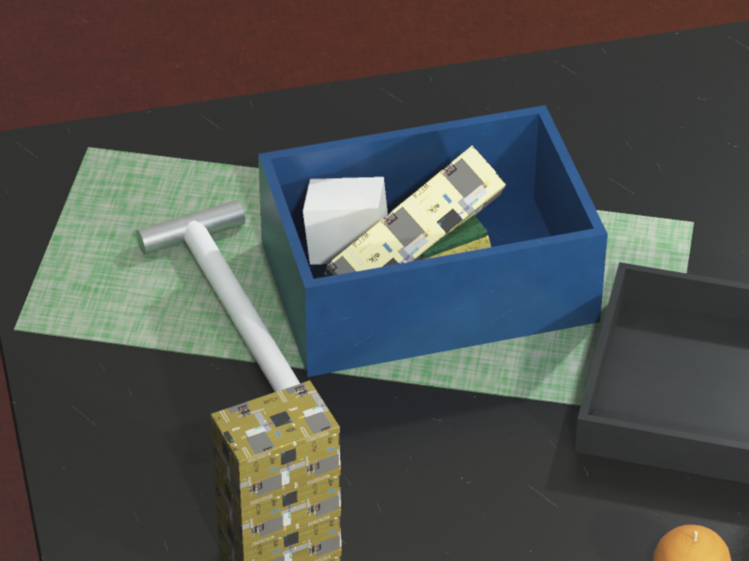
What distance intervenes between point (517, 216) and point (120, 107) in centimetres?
142.2

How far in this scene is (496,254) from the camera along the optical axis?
2490 mm

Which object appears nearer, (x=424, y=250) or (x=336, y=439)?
(x=336, y=439)

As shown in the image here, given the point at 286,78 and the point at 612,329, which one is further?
the point at 286,78

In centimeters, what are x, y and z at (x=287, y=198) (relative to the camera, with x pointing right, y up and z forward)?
(-8.8, 8.3, 263.1)

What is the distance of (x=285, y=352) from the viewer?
256.1 centimetres

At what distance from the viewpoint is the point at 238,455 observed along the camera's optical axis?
2.215 m

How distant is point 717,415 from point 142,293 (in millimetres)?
588

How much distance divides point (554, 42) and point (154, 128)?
1426mm

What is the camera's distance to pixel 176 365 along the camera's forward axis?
2551mm

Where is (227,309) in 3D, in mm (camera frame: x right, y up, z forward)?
(-146, -29, 2585)

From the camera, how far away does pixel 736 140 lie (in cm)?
279.6

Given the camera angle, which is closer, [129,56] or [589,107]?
[589,107]

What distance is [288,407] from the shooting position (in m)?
2.256

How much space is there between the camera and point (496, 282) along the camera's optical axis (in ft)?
8.255

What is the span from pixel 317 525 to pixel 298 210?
1.446 ft

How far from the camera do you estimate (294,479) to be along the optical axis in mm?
2259
